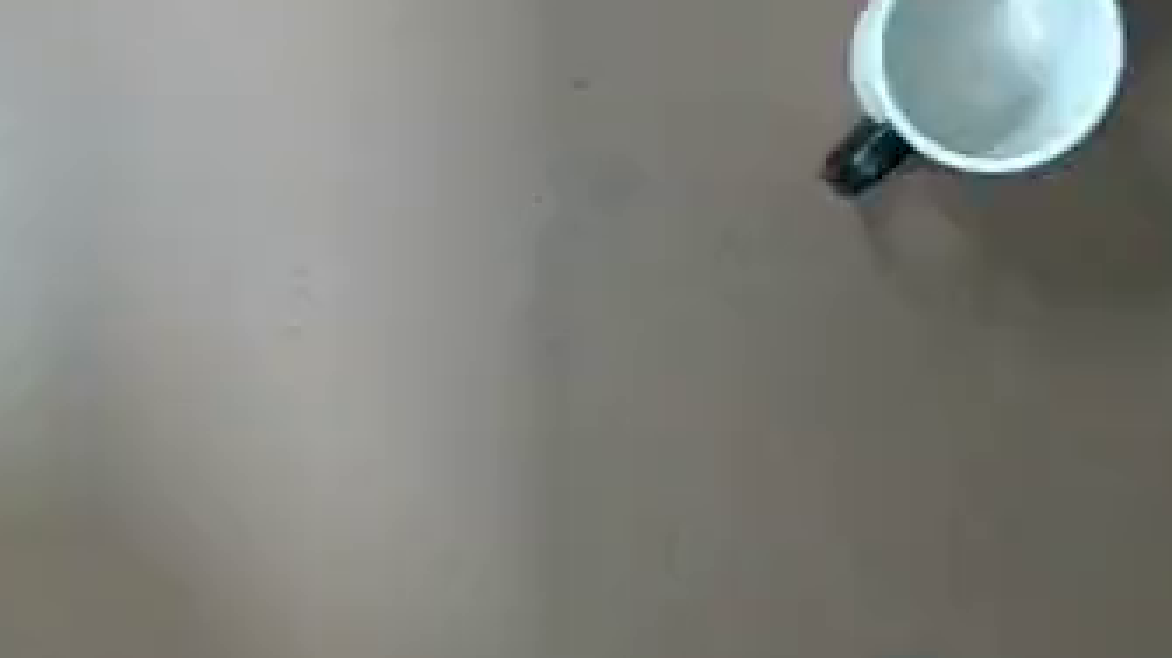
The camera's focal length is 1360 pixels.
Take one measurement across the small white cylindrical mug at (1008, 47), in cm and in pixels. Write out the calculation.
Real span ≈ 10.2 cm
Edges: (852, 67), (1119, 33)
Span in the image = √((1119 - 852)² + (67 - 33)²) = 269 px
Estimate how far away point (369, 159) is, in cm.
62.3
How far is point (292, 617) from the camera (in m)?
0.639
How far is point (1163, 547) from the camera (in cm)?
60.8
